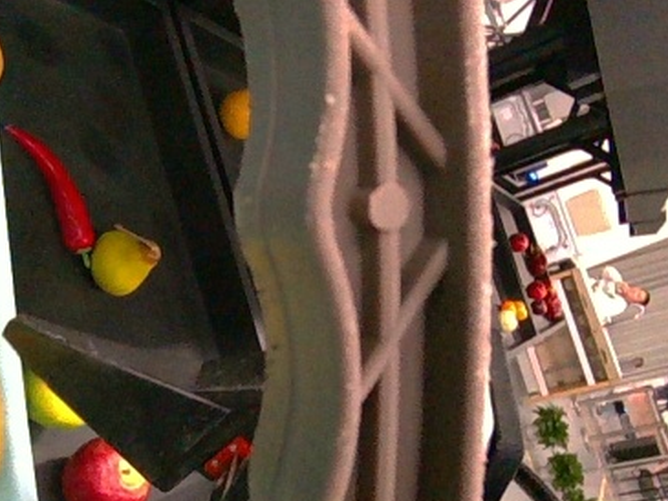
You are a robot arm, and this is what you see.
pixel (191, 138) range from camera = 38.9 in
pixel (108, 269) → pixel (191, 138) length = 11.7 in
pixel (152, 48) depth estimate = 39.9 in
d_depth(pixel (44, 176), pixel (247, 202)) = 26.7 in
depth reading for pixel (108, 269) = 29.5 in
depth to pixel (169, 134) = 39.2 in
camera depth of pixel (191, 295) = 36.5 in
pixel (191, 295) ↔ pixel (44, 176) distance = 10.2 in
